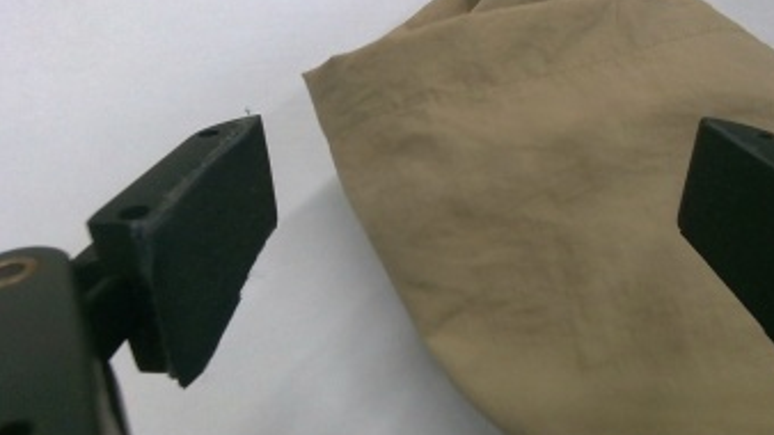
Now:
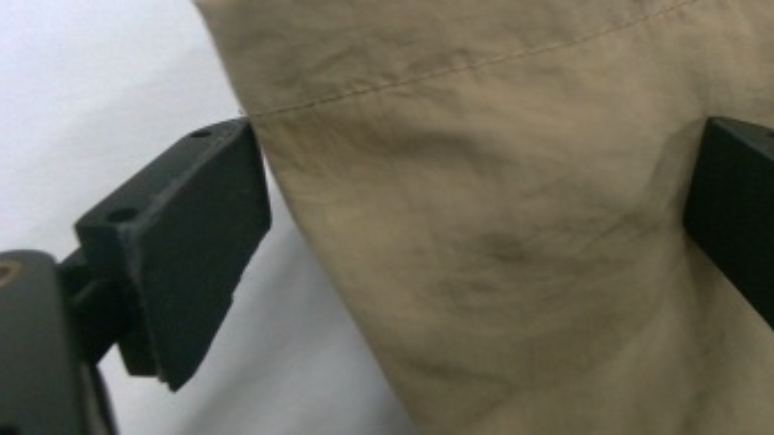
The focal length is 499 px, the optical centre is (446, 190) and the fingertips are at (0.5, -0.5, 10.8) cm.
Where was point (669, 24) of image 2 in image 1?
[579, 74]
